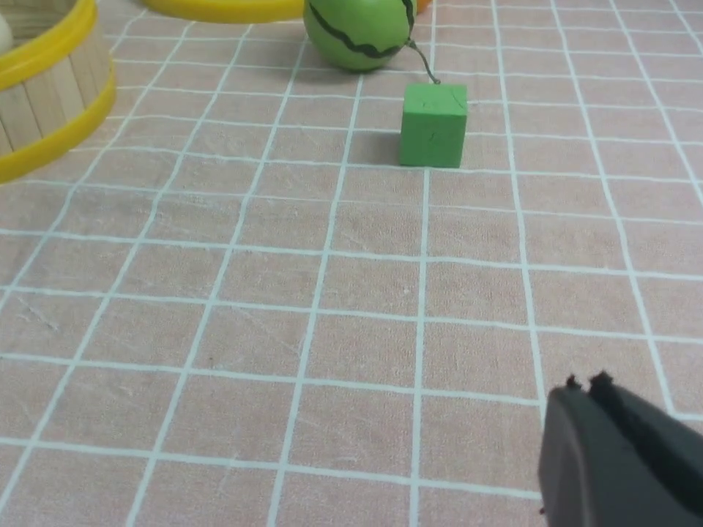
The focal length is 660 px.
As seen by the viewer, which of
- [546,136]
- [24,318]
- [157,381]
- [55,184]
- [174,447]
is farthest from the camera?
[546,136]

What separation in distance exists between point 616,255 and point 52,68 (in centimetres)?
31.4

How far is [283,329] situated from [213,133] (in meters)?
0.172

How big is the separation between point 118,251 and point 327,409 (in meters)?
0.143

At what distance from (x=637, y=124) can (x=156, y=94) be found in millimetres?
307

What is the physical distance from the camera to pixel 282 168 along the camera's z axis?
38.0cm

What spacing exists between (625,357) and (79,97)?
32.9cm

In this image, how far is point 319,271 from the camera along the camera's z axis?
0.317 metres

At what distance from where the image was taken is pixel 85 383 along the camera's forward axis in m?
0.267

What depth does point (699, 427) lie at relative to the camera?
0.831 ft

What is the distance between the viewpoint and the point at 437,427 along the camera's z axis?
0.252 metres

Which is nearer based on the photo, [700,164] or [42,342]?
[42,342]

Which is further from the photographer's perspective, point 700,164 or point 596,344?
point 700,164

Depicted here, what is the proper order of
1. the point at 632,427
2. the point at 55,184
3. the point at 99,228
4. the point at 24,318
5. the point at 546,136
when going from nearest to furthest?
the point at 632,427 < the point at 24,318 < the point at 99,228 < the point at 55,184 < the point at 546,136

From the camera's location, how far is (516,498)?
0.231 meters

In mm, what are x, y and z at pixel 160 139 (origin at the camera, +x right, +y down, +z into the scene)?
(-117, -76, 404)

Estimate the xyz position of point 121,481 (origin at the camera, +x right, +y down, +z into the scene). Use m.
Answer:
(-0.083, 0.079, 0.235)

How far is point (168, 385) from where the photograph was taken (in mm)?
267

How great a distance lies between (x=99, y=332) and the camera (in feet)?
0.946

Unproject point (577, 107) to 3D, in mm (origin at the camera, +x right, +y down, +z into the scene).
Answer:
(142, -98, 428)

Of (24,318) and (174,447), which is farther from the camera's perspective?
(24,318)

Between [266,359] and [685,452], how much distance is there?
0.666 ft

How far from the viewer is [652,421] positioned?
100mm
